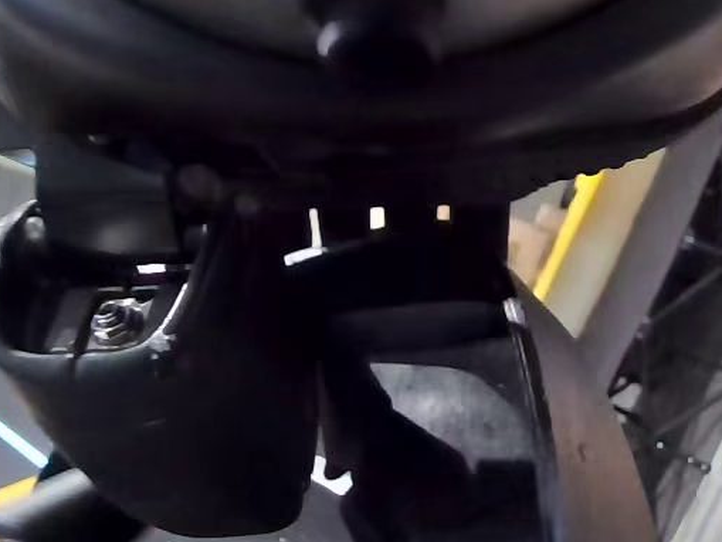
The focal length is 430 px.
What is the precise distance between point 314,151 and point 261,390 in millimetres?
39

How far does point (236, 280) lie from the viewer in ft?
0.207

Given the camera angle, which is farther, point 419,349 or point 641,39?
point 419,349

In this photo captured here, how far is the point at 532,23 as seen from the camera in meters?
0.052

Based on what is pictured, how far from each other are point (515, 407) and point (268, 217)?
0.170 ft

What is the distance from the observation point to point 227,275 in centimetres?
6.2

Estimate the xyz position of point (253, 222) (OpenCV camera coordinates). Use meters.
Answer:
(-0.017, -0.008, 0.066)

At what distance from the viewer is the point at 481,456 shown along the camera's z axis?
7.5 cm

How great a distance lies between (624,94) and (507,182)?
0.018 metres

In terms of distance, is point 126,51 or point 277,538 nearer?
point 126,51

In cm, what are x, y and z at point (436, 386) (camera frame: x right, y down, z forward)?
(1.4, 2.2, 8.2)

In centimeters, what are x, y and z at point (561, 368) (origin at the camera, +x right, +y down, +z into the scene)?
(3.5, 1.7, 7.7)

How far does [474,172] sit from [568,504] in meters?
0.050

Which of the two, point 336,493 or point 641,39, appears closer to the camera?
point 641,39

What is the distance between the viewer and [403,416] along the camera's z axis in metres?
0.083

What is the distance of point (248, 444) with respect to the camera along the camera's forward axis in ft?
0.231

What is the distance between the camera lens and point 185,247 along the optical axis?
6.2 centimetres

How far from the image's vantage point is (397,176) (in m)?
0.064

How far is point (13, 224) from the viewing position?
63 mm

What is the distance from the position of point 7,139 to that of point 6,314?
2.5 centimetres

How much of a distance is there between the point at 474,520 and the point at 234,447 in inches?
1.68
